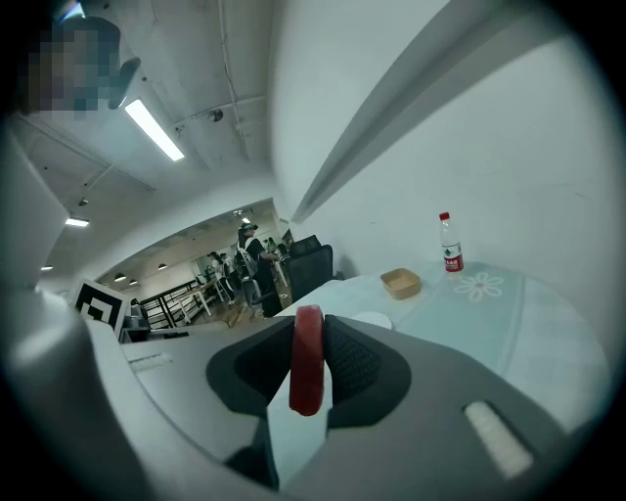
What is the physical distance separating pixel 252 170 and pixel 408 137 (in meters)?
3.42

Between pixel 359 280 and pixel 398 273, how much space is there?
8.29 inches

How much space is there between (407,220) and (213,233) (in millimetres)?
5424

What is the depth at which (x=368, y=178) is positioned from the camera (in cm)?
84.0

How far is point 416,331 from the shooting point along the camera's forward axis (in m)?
0.30

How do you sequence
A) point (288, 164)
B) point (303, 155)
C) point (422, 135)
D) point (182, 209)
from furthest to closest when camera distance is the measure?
point (182, 209)
point (288, 164)
point (303, 155)
point (422, 135)

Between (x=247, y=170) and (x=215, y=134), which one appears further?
(x=247, y=170)

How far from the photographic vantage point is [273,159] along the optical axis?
8.354 feet

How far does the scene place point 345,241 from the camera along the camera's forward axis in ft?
4.76

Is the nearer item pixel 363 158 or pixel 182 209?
pixel 363 158

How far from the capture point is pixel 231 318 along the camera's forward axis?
8.894 ft

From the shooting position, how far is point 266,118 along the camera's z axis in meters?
1.95

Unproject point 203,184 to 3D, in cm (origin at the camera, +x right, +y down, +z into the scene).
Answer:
(-249.4, -142.7, 277.3)

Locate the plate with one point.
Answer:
(372,320)

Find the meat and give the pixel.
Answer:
(308, 367)

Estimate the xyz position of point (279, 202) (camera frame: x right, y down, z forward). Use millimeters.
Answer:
(-778, -1027, 3253)

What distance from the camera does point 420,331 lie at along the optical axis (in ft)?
0.95

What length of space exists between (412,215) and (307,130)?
94.7cm

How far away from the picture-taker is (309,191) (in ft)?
4.95
